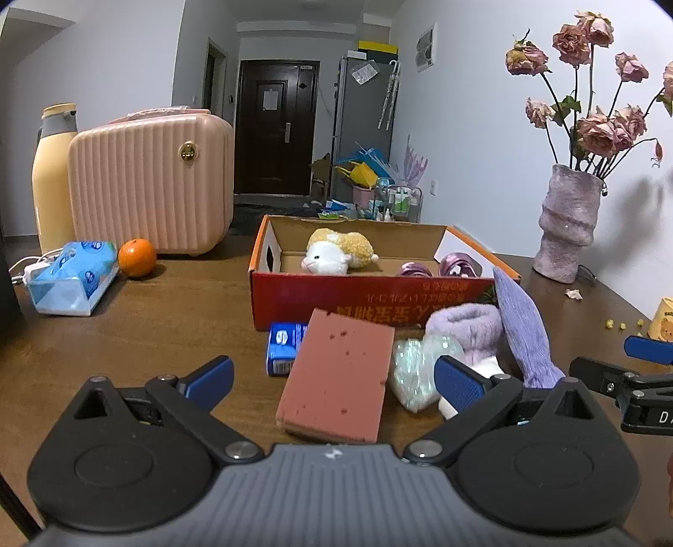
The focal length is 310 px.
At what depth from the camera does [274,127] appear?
13.858ft

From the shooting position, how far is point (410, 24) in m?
2.029

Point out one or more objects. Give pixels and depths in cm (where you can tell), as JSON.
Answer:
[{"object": "small blue tissue pack", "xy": [284, 347], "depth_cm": 27.0}, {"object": "orange", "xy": [137, 258], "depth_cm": 39.4}, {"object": "pink ribbed case", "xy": [152, 185], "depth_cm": 41.8}, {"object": "yellow bottle", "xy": [53, 181]}, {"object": "brick-pink sponge block", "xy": [337, 391], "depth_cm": 21.0}, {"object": "fluffy lilac band", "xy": [467, 328]}]

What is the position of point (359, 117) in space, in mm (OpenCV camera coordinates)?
(230, -1546, 2693)

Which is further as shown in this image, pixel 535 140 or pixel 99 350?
pixel 535 140

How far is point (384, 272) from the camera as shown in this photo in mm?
502

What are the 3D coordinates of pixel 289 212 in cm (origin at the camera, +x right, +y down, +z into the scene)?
(-19.0, -28.3, 127.6)

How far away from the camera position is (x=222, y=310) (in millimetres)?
363

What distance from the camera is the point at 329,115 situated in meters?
4.209

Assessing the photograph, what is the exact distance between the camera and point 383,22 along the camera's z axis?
2.676 meters

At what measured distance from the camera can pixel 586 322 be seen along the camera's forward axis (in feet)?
1.315

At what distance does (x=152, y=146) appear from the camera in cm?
39.0

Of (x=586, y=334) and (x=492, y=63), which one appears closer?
(x=586, y=334)

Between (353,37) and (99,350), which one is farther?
(353,37)

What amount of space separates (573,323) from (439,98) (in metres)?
1.765

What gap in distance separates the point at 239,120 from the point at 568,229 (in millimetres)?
4678

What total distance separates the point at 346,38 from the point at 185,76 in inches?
104.34

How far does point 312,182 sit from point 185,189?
14.313 feet
